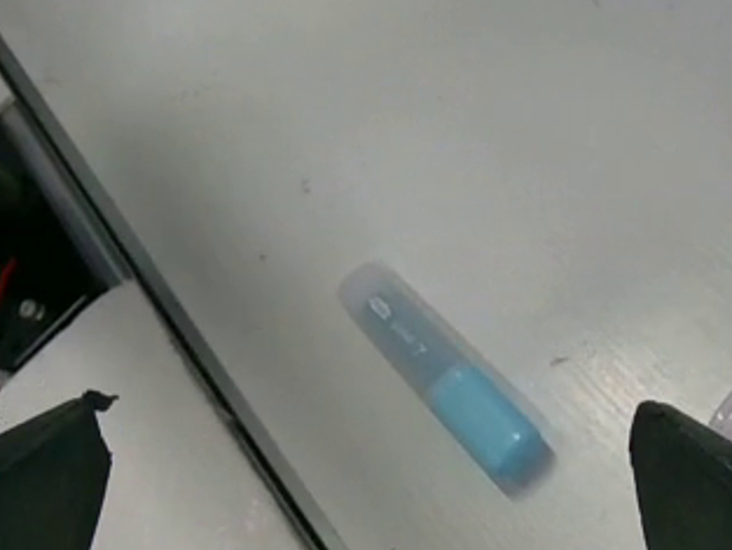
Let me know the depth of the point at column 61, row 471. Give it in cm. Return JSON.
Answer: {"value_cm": 13.2}
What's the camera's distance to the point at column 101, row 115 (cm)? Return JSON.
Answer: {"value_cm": 55.8}
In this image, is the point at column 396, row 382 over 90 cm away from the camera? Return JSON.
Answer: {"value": false}
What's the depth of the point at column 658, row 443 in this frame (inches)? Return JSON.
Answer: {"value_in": 5.2}
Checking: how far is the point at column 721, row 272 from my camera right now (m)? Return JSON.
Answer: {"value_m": 0.330}
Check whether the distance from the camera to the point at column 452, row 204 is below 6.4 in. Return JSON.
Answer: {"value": false}
